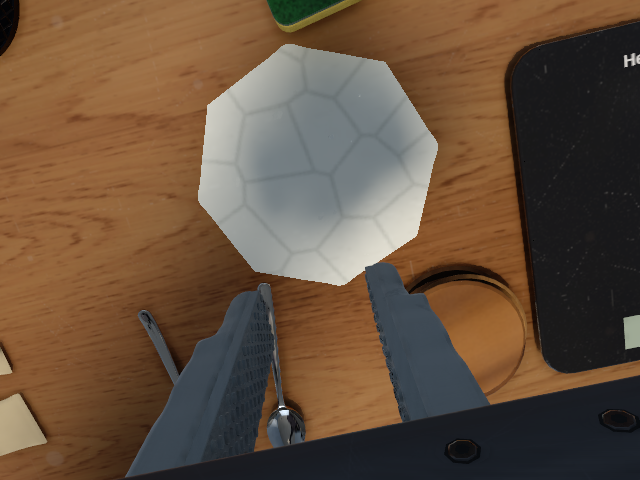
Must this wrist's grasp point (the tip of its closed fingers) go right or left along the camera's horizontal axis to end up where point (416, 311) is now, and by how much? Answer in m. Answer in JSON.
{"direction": "right", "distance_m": 0.027}

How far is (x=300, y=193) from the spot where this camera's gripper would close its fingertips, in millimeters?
142

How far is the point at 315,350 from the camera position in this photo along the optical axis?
34.5 cm

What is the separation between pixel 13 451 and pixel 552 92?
457 mm

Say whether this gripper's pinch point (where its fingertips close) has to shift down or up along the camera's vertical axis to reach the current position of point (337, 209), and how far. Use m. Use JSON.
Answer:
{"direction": "up", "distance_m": 0.046}

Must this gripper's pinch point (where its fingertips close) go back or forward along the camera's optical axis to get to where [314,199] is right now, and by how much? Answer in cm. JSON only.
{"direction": "forward", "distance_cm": 13.1}

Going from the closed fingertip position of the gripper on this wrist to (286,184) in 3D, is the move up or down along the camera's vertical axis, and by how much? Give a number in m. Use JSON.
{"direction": "up", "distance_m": 0.062}

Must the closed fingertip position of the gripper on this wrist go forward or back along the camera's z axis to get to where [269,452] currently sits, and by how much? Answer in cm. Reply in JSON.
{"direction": "back", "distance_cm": 11.2}

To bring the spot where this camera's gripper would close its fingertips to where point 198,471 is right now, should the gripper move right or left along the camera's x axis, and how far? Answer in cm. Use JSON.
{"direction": "left", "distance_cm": 1.8}

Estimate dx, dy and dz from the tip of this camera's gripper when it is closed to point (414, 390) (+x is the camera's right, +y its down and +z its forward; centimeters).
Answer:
(2.0, 0.5, -8.7)

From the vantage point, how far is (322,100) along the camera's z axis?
0.30 meters

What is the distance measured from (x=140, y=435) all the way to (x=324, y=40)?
0.32 meters

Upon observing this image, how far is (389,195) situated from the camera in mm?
314

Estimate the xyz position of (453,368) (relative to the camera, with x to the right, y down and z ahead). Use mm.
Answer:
(28, 27, 101)

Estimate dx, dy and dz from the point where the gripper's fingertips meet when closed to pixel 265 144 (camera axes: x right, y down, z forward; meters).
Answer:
(-0.035, -0.087, 0.121)

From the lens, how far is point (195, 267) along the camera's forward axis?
0.33m

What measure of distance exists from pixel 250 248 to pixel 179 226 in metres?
0.05

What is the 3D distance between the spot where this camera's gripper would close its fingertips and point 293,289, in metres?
0.15

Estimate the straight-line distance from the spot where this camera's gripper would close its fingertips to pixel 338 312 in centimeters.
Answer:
15.6

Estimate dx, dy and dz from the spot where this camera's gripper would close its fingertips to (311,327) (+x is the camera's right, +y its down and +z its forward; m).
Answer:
(-0.006, 0.037, 0.156)
